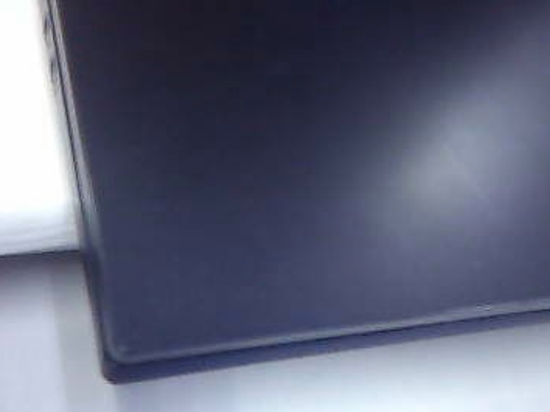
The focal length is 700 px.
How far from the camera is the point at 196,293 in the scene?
12.7cm

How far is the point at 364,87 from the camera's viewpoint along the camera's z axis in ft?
0.580

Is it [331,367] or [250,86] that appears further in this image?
[331,367]

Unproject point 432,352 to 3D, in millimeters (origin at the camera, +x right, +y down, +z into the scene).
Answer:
(51, 48, 226)

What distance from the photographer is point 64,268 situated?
198 mm

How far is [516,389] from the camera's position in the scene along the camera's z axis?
0.229 metres

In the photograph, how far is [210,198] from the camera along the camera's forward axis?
0.141 meters

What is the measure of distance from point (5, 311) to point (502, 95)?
14.5 cm

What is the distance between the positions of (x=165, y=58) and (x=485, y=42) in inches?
4.06

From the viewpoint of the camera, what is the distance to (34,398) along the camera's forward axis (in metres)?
0.176

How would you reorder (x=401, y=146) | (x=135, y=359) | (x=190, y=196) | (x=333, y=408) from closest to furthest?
(x=135, y=359) < (x=190, y=196) < (x=401, y=146) < (x=333, y=408)

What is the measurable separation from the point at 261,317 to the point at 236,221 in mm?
21

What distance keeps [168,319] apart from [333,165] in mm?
54

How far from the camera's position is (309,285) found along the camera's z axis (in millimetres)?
136

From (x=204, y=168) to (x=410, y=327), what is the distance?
5.3 centimetres

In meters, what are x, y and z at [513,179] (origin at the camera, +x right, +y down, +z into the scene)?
(0.062, -0.007, 0.178)

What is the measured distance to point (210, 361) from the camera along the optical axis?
0.125 meters

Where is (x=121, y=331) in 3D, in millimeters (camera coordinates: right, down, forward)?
(-25, 21, 119)

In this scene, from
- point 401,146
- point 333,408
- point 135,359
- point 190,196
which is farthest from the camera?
point 333,408

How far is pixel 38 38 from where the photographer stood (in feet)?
0.601

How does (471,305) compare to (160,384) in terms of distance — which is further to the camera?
(160,384)

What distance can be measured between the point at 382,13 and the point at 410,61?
1.9cm

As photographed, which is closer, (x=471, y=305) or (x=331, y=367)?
(x=471, y=305)
